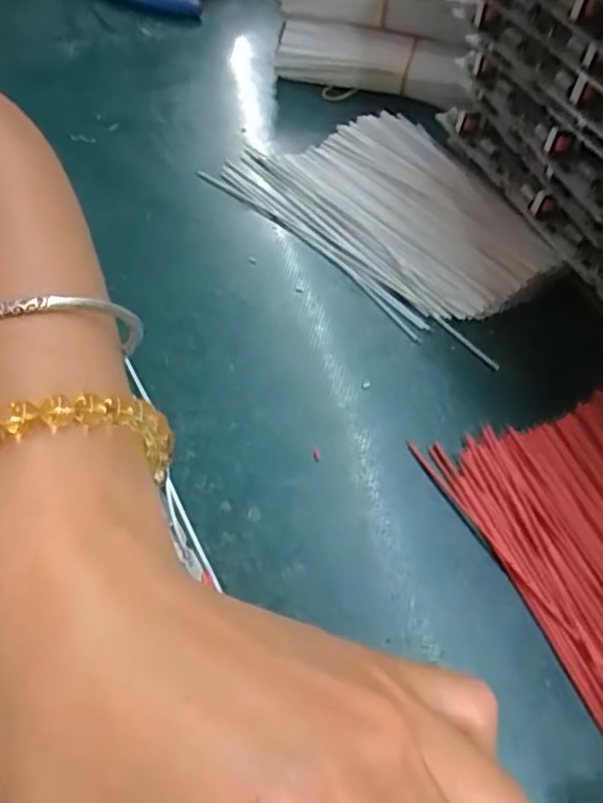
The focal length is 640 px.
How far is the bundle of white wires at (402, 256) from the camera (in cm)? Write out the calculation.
Opposite edges: (226, 162), (498, 368)
True span: about 16.7 cm
Span in pixels = sqrt((498 - 226)^2 + (368 - 162)^2) = 341 px
Distance from the camera = focal length * true span / span in pixels = 640 * 16.7 / 341 = 31.3 cm
